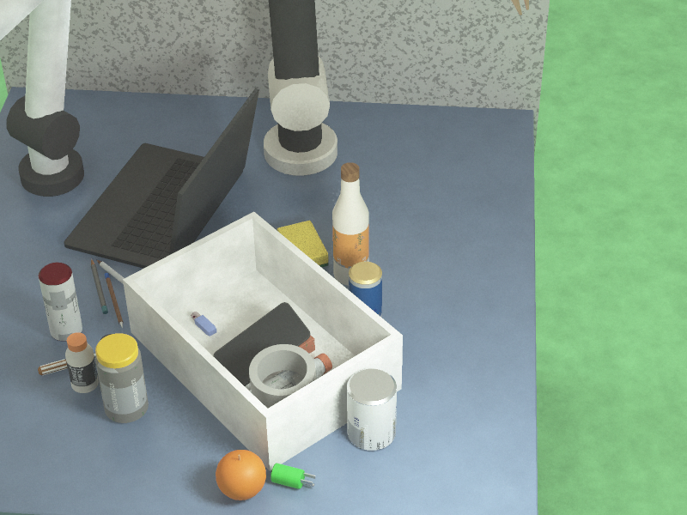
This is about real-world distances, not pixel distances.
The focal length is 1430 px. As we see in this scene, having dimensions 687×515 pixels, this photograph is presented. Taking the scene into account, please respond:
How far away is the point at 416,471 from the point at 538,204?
5.666 feet

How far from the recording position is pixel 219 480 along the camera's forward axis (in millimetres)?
2072

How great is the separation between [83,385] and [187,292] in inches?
9.62

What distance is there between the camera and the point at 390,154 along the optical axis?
270.5cm

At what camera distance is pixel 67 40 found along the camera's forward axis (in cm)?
249.6

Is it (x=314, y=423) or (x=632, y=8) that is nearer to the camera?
(x=314, y=423)

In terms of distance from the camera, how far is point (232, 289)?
7.974 ft

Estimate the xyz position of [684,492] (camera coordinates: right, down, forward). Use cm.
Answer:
(72.5, 49.9, 304.4)

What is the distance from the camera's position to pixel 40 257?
2500 millimetres

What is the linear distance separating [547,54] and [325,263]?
2.003m

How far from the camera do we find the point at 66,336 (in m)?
2.336

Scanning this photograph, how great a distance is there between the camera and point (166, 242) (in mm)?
2507

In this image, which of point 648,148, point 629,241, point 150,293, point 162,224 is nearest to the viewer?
point 150,293

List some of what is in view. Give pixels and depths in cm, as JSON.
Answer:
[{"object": "jar", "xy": [121, 378], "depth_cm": 214.0}]

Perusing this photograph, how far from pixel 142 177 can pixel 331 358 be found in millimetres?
578

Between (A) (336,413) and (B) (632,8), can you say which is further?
(B) (632,8)

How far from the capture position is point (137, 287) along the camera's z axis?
2265 mm

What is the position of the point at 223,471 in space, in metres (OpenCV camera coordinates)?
(-0.173, 0.309, 2.066)
